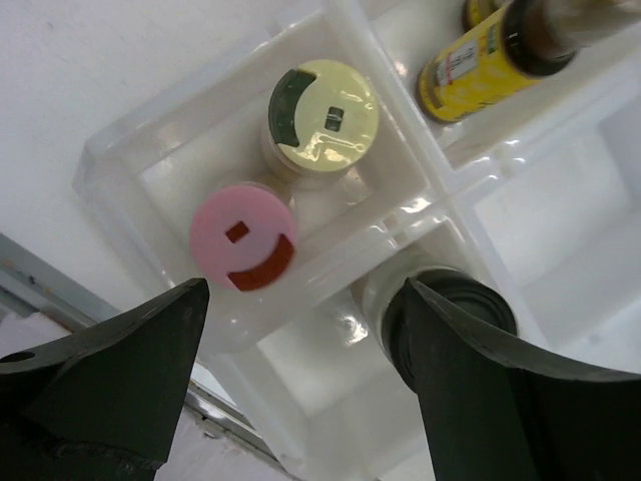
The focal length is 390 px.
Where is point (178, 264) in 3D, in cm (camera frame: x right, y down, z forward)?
(-9.1, 1.1, 25.2)

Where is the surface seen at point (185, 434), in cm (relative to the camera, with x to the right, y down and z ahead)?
(-10.3, 14.3, 29.7)

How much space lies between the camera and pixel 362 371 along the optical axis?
0.299 meters

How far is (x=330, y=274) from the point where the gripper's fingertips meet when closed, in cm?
6.0

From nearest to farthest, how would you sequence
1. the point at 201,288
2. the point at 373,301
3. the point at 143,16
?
the point at 201,288 → the point at 373,301 → the point at 143,16

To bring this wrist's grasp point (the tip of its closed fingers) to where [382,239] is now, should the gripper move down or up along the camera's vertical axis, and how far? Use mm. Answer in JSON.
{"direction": "up", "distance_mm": 20}

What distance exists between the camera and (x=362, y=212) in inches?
9.33

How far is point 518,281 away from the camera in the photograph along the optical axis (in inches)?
11.74

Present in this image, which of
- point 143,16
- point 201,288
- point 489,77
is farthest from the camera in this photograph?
point 143,16

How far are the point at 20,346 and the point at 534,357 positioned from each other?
12.98 inches

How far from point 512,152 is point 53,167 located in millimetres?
285

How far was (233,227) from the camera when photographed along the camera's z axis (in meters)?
0.168

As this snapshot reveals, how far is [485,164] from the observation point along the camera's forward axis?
0.656 ft

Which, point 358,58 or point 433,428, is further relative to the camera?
point 358,58

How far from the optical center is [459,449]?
9.3cm

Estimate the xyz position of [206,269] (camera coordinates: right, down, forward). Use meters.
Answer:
(-0.050, 0.010, 0.171)

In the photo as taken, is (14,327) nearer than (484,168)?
No

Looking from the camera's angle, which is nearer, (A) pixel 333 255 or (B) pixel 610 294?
(A) pixel 333 255

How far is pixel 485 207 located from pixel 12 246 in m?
0.337

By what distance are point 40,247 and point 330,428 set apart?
24.0 centimetres

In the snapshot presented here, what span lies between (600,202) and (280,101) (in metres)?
0.265

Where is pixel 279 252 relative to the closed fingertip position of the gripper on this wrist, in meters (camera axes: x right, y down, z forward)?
(-0.012, -0.014, 0.023)

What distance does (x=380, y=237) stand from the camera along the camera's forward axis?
0.680ft

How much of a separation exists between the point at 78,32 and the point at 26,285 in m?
0.176

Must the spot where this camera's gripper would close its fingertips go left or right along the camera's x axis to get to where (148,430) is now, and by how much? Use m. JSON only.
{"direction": "left", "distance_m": 0.038}

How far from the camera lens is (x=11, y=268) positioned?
273 millimetres

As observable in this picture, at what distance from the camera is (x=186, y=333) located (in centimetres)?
12.8
